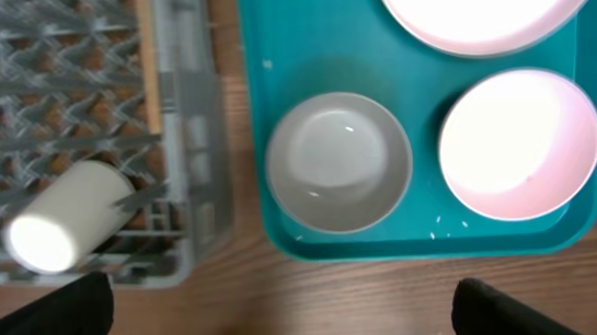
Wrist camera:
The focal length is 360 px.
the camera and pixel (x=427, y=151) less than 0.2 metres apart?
no
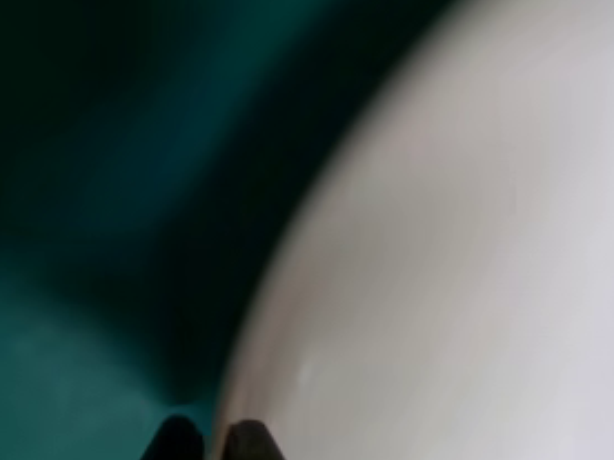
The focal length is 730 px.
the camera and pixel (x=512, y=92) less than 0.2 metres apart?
yes
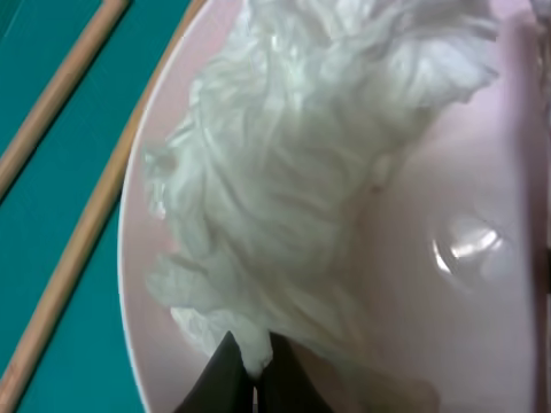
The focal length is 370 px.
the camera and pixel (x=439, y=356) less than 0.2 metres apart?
yes
